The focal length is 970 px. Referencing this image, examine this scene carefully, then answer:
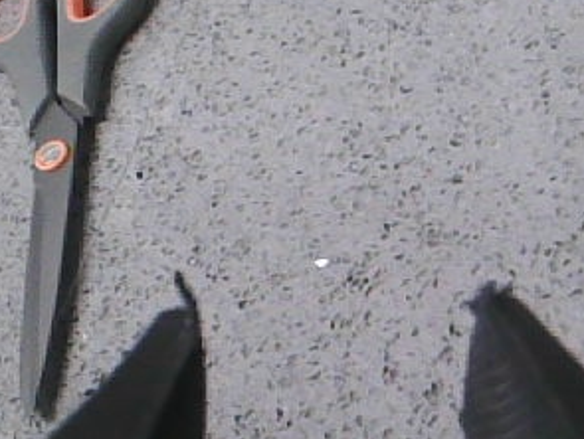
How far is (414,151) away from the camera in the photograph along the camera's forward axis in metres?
0.262

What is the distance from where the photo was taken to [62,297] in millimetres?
279

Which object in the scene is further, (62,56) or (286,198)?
(62,56)

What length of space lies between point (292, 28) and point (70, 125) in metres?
0.077

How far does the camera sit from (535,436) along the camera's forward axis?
89 mm

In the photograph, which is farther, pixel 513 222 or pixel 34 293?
pixel 34 293

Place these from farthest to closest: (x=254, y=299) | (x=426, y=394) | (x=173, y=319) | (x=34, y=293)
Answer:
(x=34, y=293) → (x=254, y=299) → (x=426, y=394) → (x=173, y=319)

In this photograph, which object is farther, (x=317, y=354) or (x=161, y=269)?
(x=161, y=269)

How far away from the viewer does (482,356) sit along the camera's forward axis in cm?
10.8

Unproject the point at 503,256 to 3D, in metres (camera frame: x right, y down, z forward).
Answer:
(0.051, 0.009, 0.235)

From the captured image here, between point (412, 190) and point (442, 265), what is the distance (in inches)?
0.98

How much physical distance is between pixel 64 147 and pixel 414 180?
0.372ft

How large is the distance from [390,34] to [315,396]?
0.376 feet

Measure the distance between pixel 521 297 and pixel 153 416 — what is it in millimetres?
152

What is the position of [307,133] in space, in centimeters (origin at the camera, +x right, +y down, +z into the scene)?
(0.5, -2.5, 28.0)

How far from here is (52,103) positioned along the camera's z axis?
1.042ft

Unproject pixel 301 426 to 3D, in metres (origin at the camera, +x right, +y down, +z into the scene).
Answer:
(0.003, 0.047, 0.232)

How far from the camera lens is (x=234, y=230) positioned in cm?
27.1

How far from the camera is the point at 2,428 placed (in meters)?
0.265

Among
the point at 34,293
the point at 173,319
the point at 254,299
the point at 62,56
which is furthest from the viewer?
the point at 62,56

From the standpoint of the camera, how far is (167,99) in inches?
12.27

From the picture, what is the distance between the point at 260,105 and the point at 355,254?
66mm

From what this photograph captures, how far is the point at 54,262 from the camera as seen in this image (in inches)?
11.20
